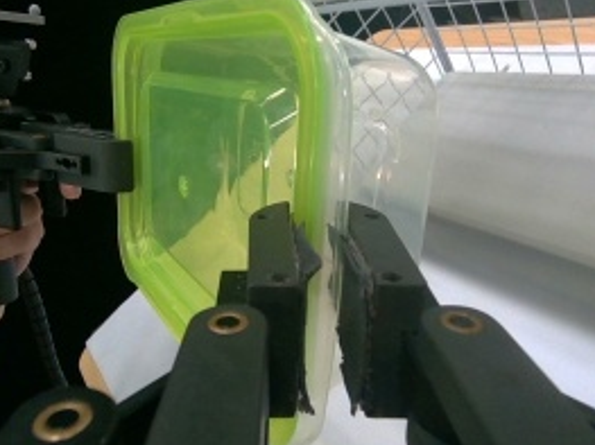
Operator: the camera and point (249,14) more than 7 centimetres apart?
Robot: yep
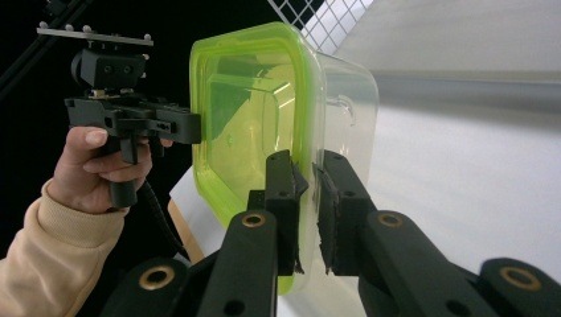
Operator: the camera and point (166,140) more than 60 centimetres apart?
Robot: nope
